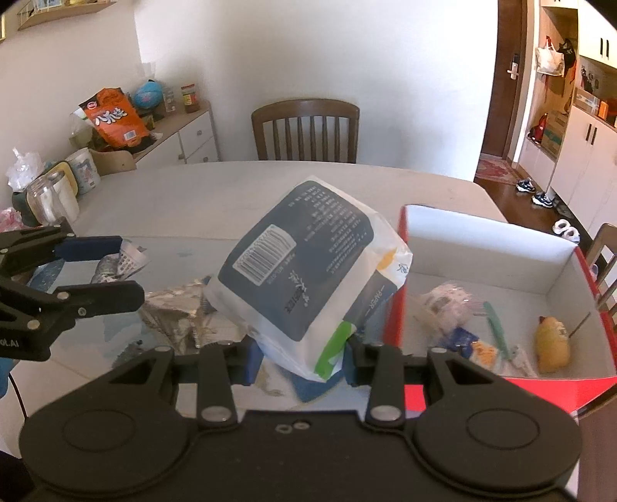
I'd like the distance from the camera to the foil wrapper at pixel 173,309.
Roughly 31.0 cm.
Between pixel 299,133 and pixel 151,83, how far is it?
approx 75.5 cm
Pixel 275,354 — depth?
12.4 cm or so.
Quick one: depth of the tissue pack at pixel 308,266?
About 13.5 cm from the camera.
i need the depth for pixel 271,178
Approximately 60.9 cm.
Could you estimate how far pixel 211,27 is from the camera?
Looks like 87.5 cm.
Need the farther of pixel 503,208 and pixel 151,83 from the camera.
I think pixel 503,208.
